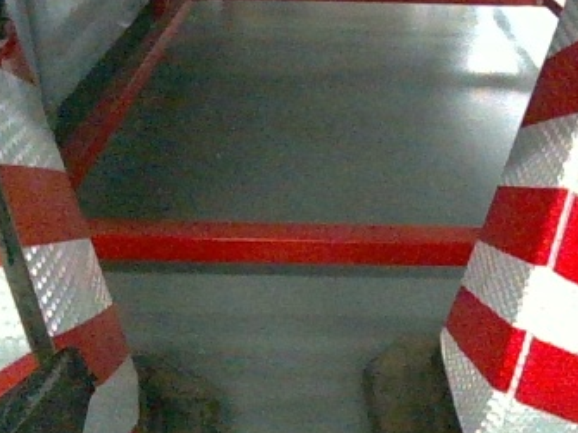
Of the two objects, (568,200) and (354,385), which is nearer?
(568,200)

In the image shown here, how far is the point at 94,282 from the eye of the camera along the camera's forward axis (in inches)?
23.16

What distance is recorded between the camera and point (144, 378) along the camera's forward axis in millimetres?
776

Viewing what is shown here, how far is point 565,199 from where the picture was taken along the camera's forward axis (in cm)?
52.0

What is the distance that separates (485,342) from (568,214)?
16.9 cm

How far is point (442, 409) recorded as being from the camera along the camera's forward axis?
29.64 inches

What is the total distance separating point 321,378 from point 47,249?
0.445 meters

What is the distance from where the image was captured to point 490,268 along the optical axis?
64.9cm

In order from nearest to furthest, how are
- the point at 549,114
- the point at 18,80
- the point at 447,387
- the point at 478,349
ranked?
the point at 18,80 → the point at 549,114 → the point at 478,349 → the point at 447,387

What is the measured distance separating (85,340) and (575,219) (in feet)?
1.262

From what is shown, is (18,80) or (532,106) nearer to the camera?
(18,80)

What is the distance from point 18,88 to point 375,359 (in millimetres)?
534

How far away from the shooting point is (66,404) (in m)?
0.112

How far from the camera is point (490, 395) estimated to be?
60.7cm

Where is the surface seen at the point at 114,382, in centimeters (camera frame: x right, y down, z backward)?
(-15.0, 14.4, -61.3)

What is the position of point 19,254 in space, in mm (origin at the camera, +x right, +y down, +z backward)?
(-171, 24, -455)

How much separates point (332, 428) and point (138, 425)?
21.7 centimetres

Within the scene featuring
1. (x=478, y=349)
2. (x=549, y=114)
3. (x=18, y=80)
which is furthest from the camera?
(x=478, y=349)

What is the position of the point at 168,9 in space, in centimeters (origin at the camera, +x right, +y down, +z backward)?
(-30.6, -53.0, -180.3)

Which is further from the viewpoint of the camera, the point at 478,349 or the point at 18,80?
the point at 478,349

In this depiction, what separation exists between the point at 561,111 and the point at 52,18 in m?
1.060

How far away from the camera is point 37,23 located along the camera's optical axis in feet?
4.084

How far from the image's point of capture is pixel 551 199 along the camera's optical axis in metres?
0.531
